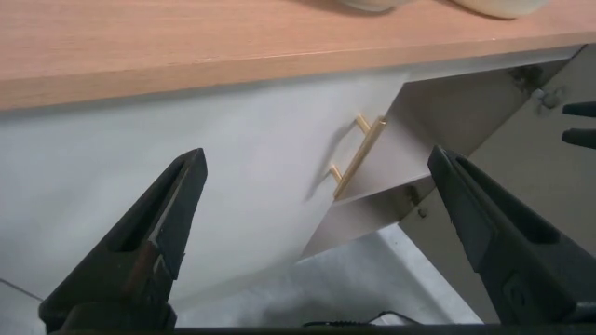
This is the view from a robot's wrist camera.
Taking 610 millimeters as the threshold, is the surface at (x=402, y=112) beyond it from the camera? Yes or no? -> Yes.
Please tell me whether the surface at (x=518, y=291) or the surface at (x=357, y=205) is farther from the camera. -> The surface at (x=357, y=205).
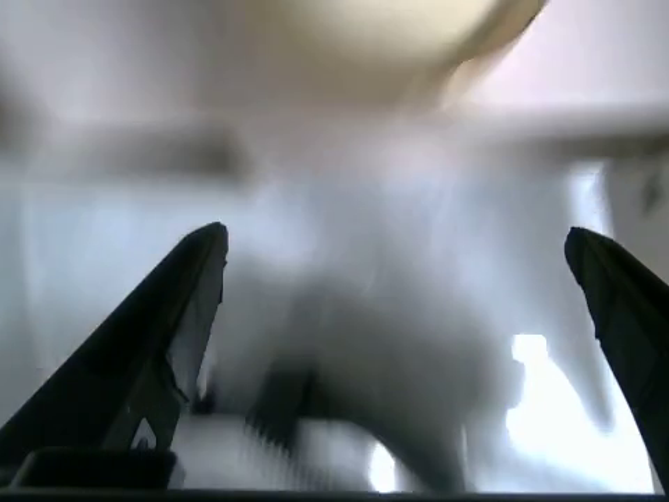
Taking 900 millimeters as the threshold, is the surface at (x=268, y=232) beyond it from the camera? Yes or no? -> No.
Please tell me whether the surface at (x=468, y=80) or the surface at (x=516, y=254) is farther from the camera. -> The surface at (x=516, y=254).
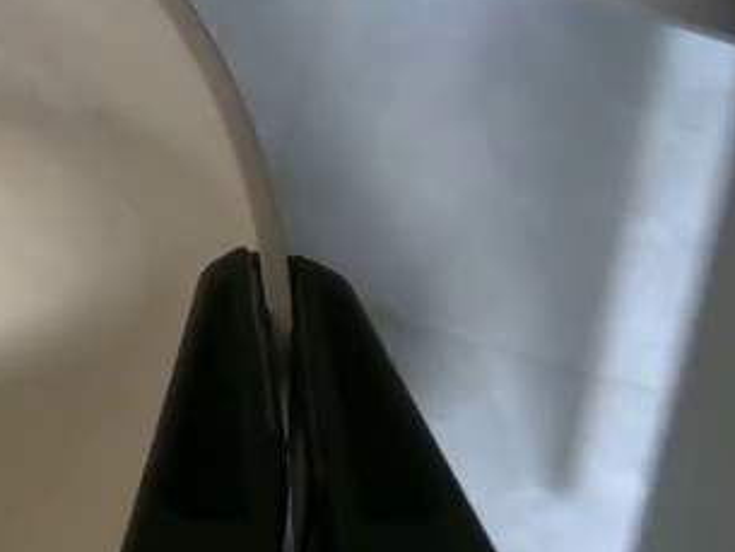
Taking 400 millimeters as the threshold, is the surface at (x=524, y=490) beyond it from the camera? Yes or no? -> Yes.
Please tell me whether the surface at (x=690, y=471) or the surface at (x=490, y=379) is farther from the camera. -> The surface at (x=490, y=379).
